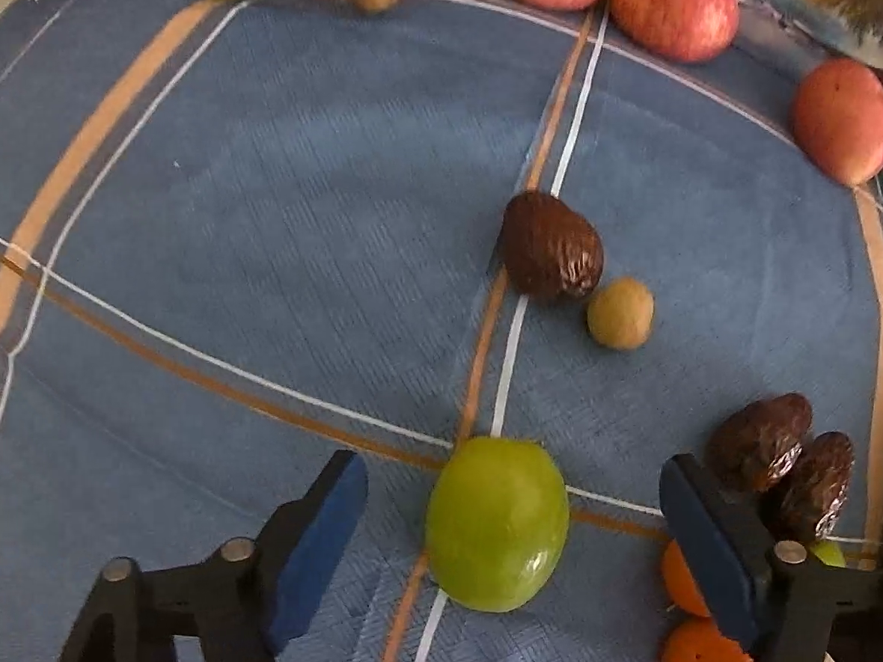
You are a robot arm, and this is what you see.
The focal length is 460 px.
Give me the width of the small brown fruit at pixel (620, 312), please. Give it in millimetres. 23 millimetres
Tell me which of the green fruit at pixel (497, 524) and the small brown fruit at pixel (620, 312) is more distant from the lens. the small brown fruit
Compute the norm of the vector from the small brown fruit at pixel (620, 312) to the green fruit at pixel (497, 524). Give it in millimetres. 77 millimetres
